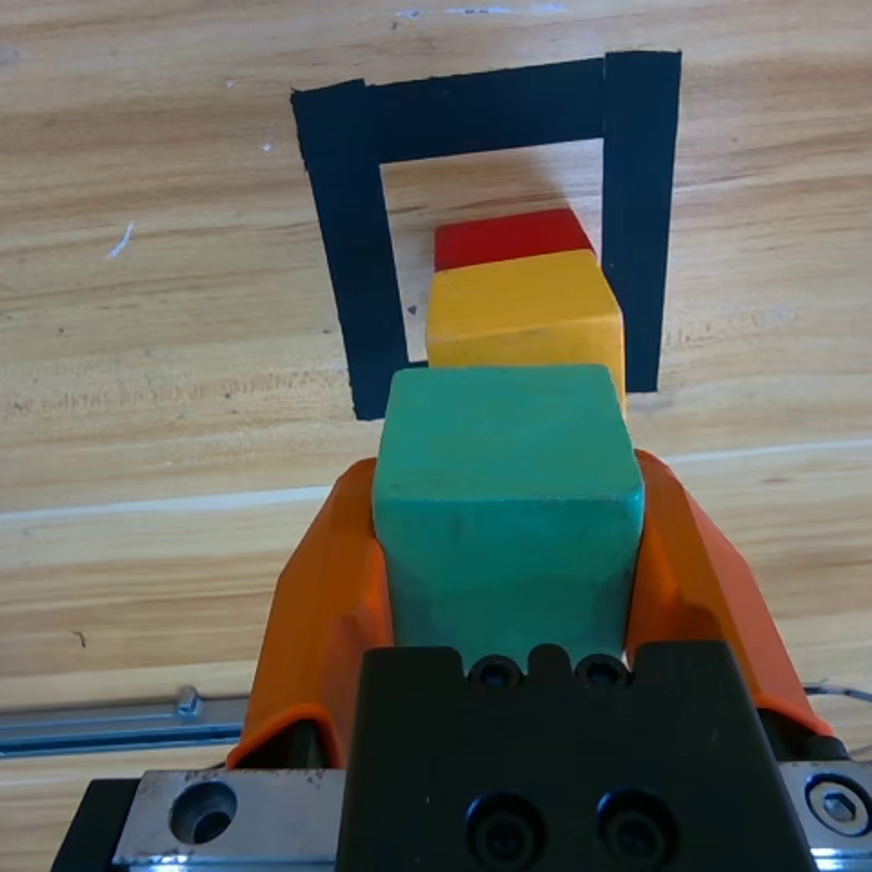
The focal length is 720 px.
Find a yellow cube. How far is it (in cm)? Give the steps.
Position in the image: (544, 309)
Edge pixels: (427, 327), (622, 327)
Apparent size = 622 - 427 = 195 px
True size ~ 3.9 cm
Depth = focal length * true size / apparent size = 720 * 3.9 / 195 = 14.4 cm
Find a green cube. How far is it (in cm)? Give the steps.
Position in the image: (507, 489)
Edge pixels: (375, 520), (642, 514)
Apparent size = sqrt((642 - 375)**2 + (520 - 514)**2) = 267 px
True size ~ 4.0 cm
Depth = focal length * true size / apparent size = 720 * 4.0 / 267 = 10.8 cm
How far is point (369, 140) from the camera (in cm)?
19.5
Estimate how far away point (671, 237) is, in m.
0.211
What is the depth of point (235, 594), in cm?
29.1
